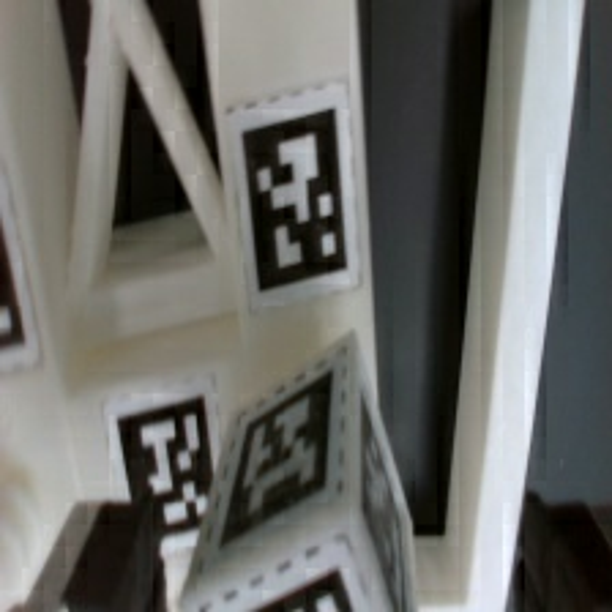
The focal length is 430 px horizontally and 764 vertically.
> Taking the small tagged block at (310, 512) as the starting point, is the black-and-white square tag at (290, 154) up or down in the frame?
Up
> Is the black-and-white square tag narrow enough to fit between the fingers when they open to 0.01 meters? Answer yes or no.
No
